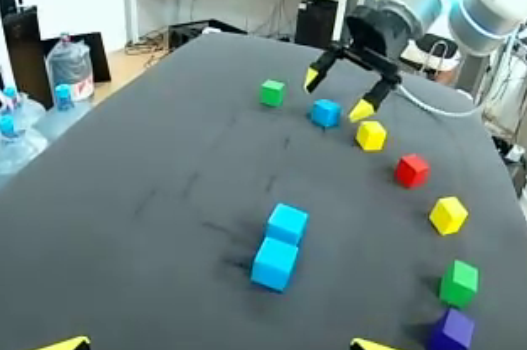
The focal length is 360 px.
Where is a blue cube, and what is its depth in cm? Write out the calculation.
Position in the image: (275, 261)
Edges: (265, 287), (282, 241)
Apparent size = √((282 − 265)² + (287 − 241)²) = 49 px
Real size ≈ 4.1 cm
Depth = focal length × real size ÷ apparent size = 360 × 4.1 ÷ 49 = 30.1 cm
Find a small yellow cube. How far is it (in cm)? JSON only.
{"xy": [372, 132], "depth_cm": 44.3}
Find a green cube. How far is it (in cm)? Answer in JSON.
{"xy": [462, 278], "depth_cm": 27.2}
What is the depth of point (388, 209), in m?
0.38
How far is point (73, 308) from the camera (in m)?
0.28
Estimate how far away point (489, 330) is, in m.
0.26
